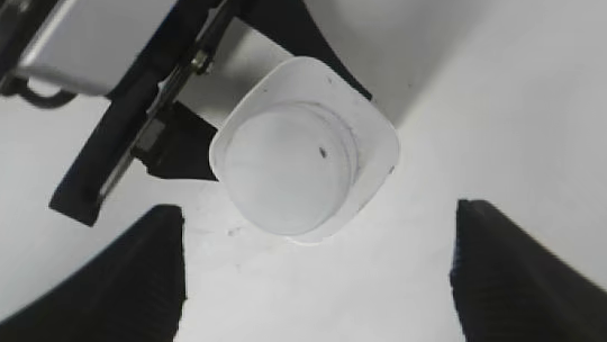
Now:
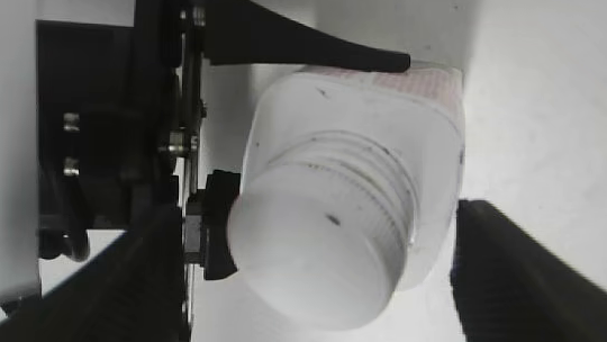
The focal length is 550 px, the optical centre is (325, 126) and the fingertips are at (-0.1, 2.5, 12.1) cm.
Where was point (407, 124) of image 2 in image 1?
[372, 129]
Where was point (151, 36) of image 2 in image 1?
out of view
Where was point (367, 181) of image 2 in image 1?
[343, 145]
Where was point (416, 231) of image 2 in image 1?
[348, 197]
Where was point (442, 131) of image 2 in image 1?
[390, 145]
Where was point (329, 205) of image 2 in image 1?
[324, 143]
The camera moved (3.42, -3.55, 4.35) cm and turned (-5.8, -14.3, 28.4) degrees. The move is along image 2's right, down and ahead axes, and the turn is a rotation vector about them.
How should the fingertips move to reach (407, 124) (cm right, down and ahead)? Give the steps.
Match in image 1: (372, 129)
Lens distortion: small
With the camera's turn undone = (372, 129) rotated by (5.8, 14.3, -28.4) degrees = (493, 15)
Shift in y = 15 - 124 = -109 px
Pixels from centre = 15 - 126 = -111 px
Depth = (focal length * move down - pixels from centre * move ahead) / shift = (550 * (-3.55) - (-111) * 4.35) / (-109) = (-1952.5 - (-482.85)) / (-109) = -1469.65 / (-109) = 13.5 cm
Right of the camera = (x - centre x) * depth / focal length = (407 - 325) * 13.5 / 550 = 2.0 cm
Down from the camera = (y - centre y) * depth / focal length = (124 - 126) * 13.5 / 550 = 0.0 cm
Offset = (right, down, depth) - fingertips = (2.0, 0.0, 13.5) - (-0.1, 2.5, 12.1) = (2.1, -2.5, 1.4) cm
If I closed now, would that point be between the fingertips? no
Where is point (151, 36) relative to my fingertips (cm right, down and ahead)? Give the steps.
Match in image 1: out of view, so can't triangulate
Estimated depth ≈ 15.4 cm
Right of the camera = (x - centre x) * depth / focal length = (151 - 325) * 15.4 / 550 = -4.9 cm
Down from the camera = (y - centre y) * depth / focal length = (36 - 126) * 15.4 / 550 = -2.5 cm
Offset = (right, down, depth) - fingertips = (-4.9, -2.5, 15.4) - (-0.1, 2.5, 12.1) = (-4.8, -5.0, 3.3) cm
If I closed now, would that point be between the fingertips? no
